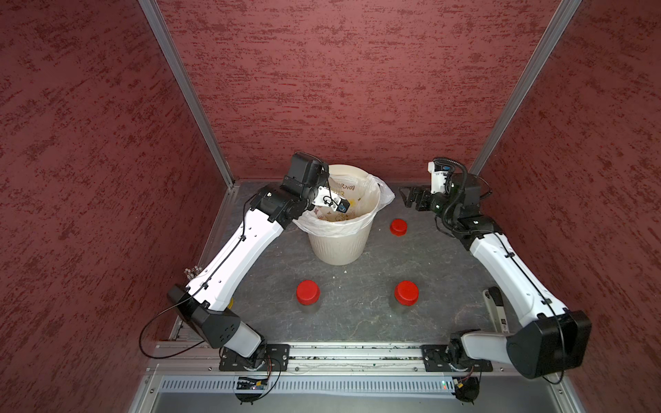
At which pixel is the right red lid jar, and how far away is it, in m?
(407, 292), 0.770 m
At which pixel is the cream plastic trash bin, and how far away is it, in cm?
(345, 250), 84.9 cm
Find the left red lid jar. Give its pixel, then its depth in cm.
(308, 292), 76.0 cm
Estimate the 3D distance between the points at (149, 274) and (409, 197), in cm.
79.6
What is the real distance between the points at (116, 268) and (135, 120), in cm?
39.7
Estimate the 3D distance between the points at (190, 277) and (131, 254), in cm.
16.0
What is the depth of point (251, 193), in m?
1.193
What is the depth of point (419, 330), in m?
0.813
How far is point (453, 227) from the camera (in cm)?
58.4
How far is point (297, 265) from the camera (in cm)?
95.1
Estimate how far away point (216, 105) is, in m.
0.962
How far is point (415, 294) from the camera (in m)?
0.762
